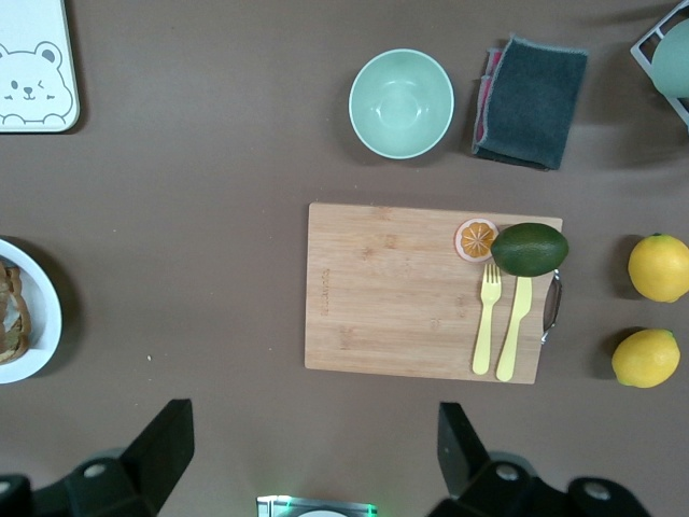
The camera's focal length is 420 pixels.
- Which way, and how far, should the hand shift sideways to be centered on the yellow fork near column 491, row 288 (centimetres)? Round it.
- 21cm to the right.
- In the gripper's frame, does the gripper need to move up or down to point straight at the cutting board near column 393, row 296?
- Down.
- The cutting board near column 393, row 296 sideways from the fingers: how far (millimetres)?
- 78mm to the right.
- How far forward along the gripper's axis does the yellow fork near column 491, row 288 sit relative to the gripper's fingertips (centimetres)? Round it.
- About 38cm.
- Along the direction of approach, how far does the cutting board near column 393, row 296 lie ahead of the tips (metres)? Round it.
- About 0.40m.
